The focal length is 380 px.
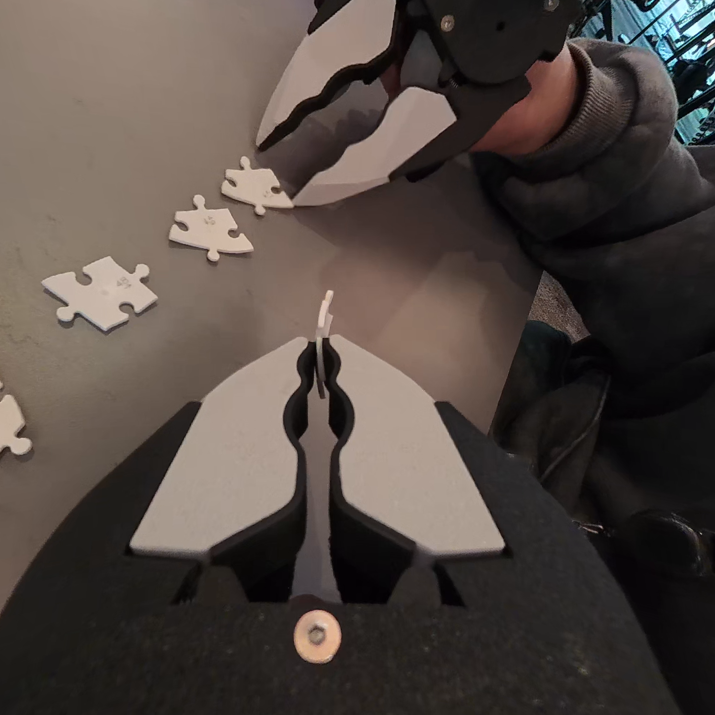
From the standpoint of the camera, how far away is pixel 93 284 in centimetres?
14.8

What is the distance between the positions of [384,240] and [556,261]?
166mm

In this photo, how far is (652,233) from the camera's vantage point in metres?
0.305

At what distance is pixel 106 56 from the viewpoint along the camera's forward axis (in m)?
0.183

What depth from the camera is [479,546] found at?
64 mm

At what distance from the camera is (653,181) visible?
0.942 feet

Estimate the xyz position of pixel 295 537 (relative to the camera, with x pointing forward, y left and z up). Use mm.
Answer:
(71, 12, -35)

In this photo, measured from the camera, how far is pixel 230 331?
179 millimetres

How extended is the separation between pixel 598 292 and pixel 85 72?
371 mm

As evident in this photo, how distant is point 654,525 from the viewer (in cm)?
24.9

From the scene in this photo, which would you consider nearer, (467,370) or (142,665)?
(142,665)

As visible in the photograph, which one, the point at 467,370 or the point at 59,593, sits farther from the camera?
the point at 467,370

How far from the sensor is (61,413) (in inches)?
5.16

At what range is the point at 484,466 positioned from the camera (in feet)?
0.262

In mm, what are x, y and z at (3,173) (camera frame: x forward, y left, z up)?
(142, 141, 73)

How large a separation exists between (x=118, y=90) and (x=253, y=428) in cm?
19.8

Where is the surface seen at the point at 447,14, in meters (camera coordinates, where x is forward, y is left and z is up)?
(0.181, -0.038, 0.152)

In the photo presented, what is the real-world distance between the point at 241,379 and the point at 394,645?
0.071m

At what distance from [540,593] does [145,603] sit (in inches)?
2.29

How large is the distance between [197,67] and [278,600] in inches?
10.86
